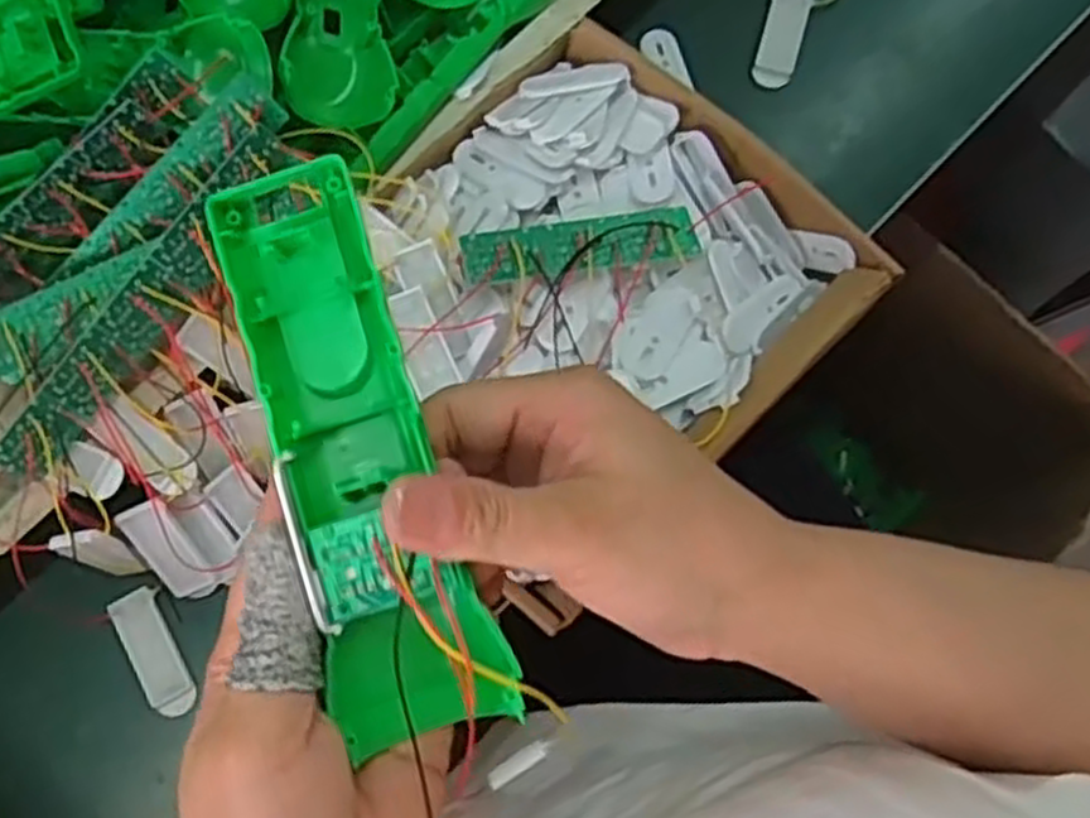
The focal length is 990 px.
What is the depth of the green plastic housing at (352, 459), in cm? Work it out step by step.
Endpoints: (249, 182), (435, 729)
True size ≈ 15.9 cm
Size in the image = √((435 - 249)² + (729 - 182)²) = 578 px
Depth = focal length · true size / size in the image = 990 · 15.9 / 578 = 27.2 cm
